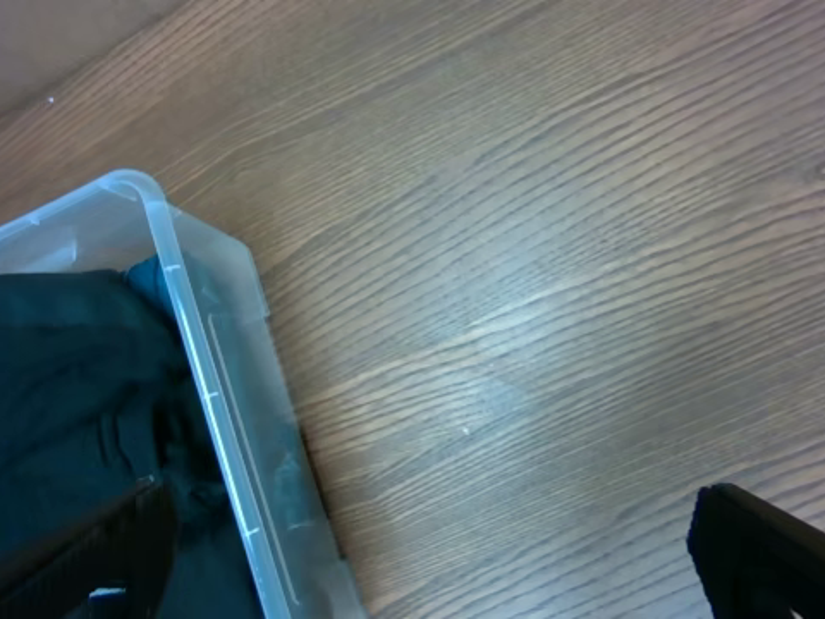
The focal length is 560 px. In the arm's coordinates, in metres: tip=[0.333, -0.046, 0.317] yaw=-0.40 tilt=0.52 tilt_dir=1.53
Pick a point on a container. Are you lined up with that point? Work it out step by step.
Container: pixel (112, 224)
Spot straight below the gripper: (520, 378)
Offset right in the picture ≈ -0.270 m
Offset up in the picture ≈ 0.104 m
Picture right, in the arm's axes = (cos(yaw), sin(yaw)) = (cos(-0.40), sin(-0.40)) = (0.921, -0.389)
Picture up, in the arm's axes = (-sin(yaw), cos(yaw)) = (0.389, 0.921)
Move = offset right * picture right + offset up * picture up = -0.270 * (0.921, -0.389) + 0.104 * (0.389, 0.921) = (-0.208, 0.201) m
Target = tip + move = (0.333, -0.046) + (-0.208, 0.201) = (0.125, 0.155) m
Distance to move = sqrt((-0.208)^2 + 0.201^2) = 0.289 m
Lined up (within 0.02 m)? 0.289 >= 0.02, so no
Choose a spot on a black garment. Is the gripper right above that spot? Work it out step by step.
Black garment: pixel (78, 415)
Spot straight below the gripper: (520, 378)
Offset right in the picture ≈ -0.290 m
Offset up in the picture ≈ -0.025 m
Picture right, in the arm's axes = (cos(yaw), sin(yaw)) = (cos(-0.40), sin(-0.40)) = (0.921, -0.389)
Picture up, in the arm's axes = (-sin(yaw), cos(yaw)) = (0.389, 0.921)
Move = offset right * picture right + offset up * picture up = -0.290 * (0.921, -0.389) + (-0.025) * (0.389, 0.921) = (-0.277, 0.090) m
Target = tip + move = (0.333, -0.046) + (-0.277, 0.090) = (0.056, 0.044) m
Distance to move = sqrt((-0.277)^2 + 0.090^2) = 0.291 m
Lined up (within 0.02 m)? 0.291 >= 0.02, so no
